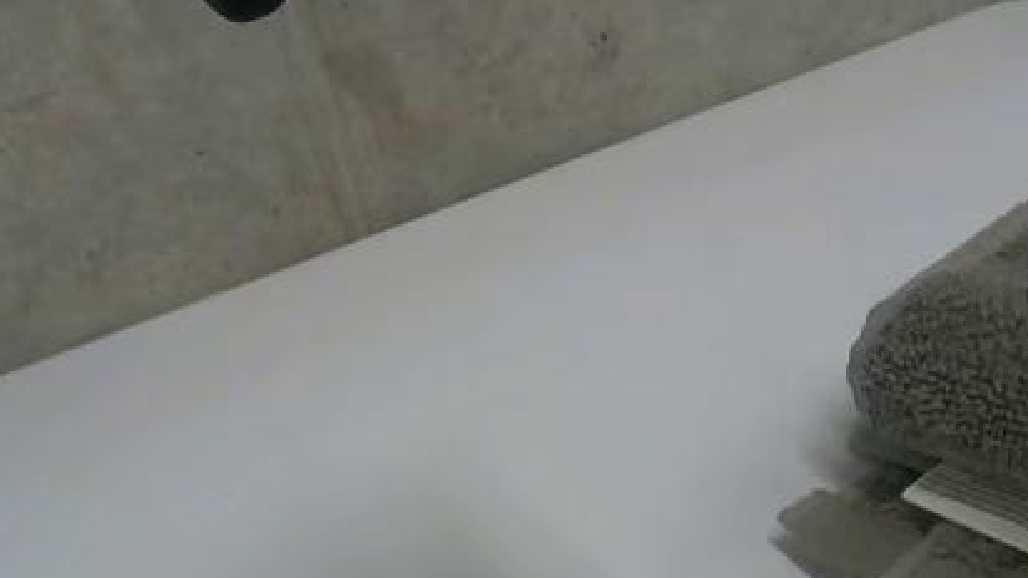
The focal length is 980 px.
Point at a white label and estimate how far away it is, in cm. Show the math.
Position in the image: (996, 506)
Opposite edges: (983, 533), (1002, 476)
Span in the image = √((1002 − 983)² + (533 − 476)²) = 60 px
Actual span ≈ 1.6 cm
Depth = focal length × actual span ÷ span in the image = 980 × 1.6 ÷ 60 = 26.1 cm
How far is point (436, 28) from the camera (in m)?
0.652
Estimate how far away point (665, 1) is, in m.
0.739
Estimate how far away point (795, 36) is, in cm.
80.9
